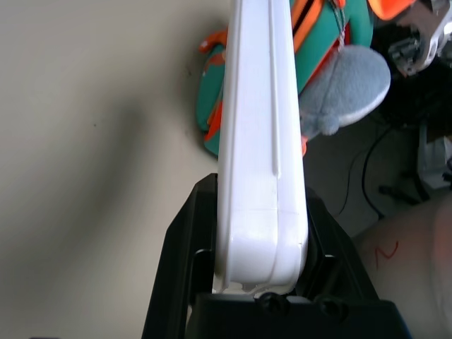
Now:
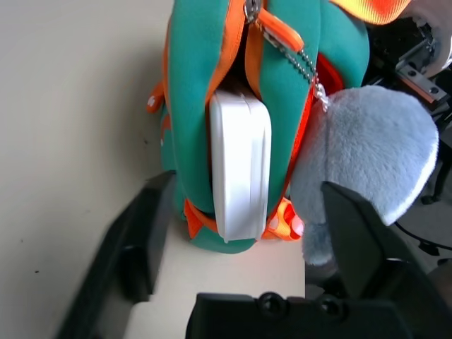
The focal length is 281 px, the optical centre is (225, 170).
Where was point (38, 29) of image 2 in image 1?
out of view
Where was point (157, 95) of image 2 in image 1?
[210, 41]
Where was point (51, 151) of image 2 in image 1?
[122, 53]
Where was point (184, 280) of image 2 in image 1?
[191, 175]
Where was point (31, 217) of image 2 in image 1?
[98, 90]
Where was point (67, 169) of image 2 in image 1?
[130, 69]
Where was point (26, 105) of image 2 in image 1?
[113, 16]
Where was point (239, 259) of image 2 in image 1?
hidden
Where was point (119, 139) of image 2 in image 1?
[171, 64]
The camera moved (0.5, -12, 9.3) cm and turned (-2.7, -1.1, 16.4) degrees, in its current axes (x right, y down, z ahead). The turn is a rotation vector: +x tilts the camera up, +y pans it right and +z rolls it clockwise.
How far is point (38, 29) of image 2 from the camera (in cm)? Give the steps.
Same point in image 1: out of view, so can't triangulate
Depth ≈ 34.9 cm
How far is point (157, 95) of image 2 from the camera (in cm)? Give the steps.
Same point in image 1: (210, 41)
Lens distortion: small
With the camera's turn undone = (210, 41) rotated by (2.7, 1.1, -16.4) degrees = (177, 34)
Shift in y = 34 - 95 = -61 px
Pixels from centre = 34 - 170 = -136 px
Depth = (focal length × move down - pixels from centre × move ahead) / shift = (281 × (-12) - (-136) × 9.3) / (-61) = (-3372 - (-1264.8)) / (-61) = -2107.2 / (-61) = 34.5 cm
